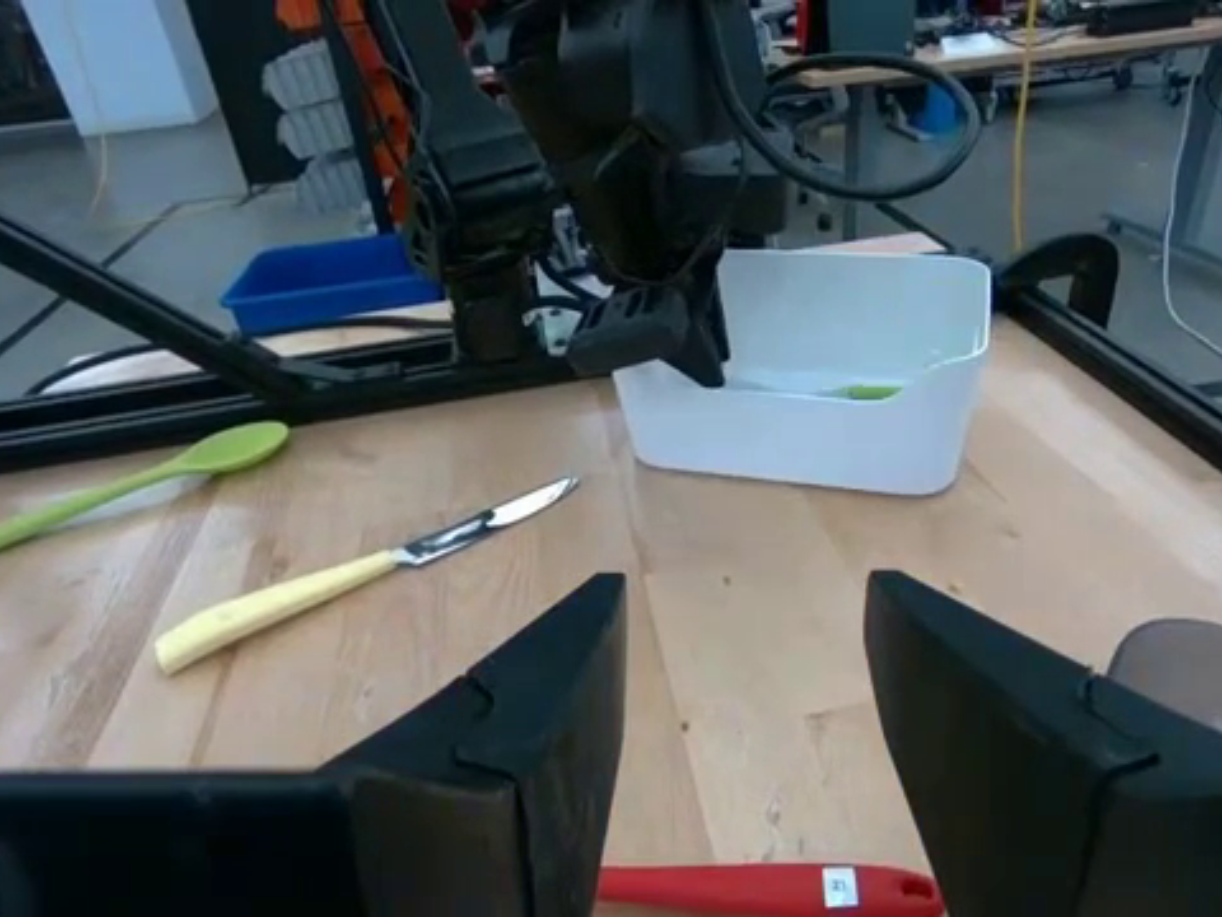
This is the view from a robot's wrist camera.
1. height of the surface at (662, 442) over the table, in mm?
24
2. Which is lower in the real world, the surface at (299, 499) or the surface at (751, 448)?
surface at (299, 499)
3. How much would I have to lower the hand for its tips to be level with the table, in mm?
181
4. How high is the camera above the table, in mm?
256
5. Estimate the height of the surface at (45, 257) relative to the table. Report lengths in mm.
133
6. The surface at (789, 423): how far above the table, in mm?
44
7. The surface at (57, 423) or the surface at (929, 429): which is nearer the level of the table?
surface at (57, 423)
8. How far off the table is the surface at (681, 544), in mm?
0
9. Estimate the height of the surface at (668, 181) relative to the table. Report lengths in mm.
160
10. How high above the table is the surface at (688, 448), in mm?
21
